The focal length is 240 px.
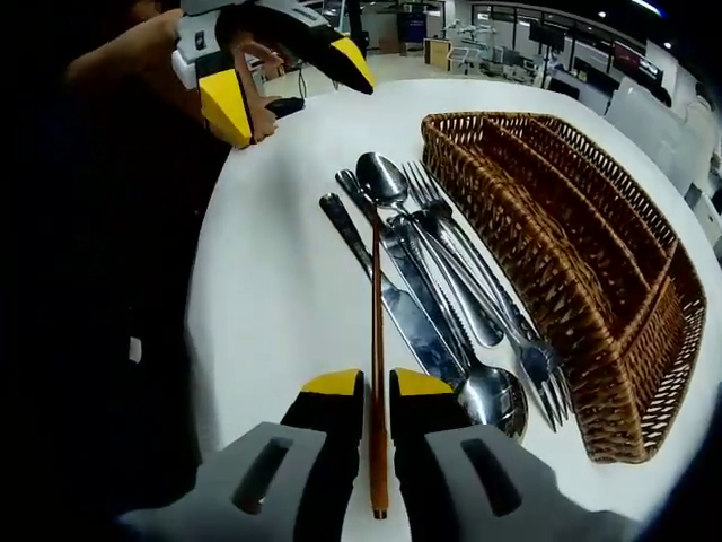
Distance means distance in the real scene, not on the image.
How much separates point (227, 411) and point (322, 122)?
0.41m

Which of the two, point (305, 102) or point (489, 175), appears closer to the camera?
point (489, 175)

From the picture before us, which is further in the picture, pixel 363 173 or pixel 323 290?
pixel 363 173

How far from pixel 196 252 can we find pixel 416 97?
0.46m

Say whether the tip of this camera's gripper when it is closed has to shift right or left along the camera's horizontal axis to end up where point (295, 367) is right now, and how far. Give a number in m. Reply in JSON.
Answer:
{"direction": "left", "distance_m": 0.062}

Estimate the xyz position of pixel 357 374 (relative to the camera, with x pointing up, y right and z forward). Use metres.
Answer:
(-0.051, -0.008, 0.103)

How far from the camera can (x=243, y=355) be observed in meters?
0.14

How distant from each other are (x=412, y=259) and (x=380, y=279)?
28mm

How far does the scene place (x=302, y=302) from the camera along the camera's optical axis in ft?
0.54

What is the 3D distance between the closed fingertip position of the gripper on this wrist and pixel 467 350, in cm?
4.6

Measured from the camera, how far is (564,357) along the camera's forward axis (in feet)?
0.34

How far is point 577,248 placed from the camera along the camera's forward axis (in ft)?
0.50

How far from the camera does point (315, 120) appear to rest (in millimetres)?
357

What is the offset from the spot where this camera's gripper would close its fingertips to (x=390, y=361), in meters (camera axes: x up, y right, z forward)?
(-0.003, -0.001, 0.007)

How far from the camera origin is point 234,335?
0.15 m

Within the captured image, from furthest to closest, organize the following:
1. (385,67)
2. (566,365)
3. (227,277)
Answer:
(385,67) > (227,277) > (566,365)

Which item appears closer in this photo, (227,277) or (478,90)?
(227,277)

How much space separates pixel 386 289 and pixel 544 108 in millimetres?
621

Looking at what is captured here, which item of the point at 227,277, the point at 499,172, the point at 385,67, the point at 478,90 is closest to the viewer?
the point at 227,277

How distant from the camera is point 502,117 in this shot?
22.0 cm

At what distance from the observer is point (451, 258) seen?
0.17 meters

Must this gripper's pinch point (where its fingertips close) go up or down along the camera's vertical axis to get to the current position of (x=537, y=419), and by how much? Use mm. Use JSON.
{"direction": "down", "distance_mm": 41}

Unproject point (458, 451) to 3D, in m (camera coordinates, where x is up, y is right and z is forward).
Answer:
(-0.048, 0.022, 0.045)

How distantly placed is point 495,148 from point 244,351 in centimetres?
30.8

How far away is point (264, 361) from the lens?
14.0 centimetres

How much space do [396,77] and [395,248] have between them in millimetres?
4085

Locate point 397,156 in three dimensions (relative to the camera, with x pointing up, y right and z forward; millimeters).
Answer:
(125, 27, 255)
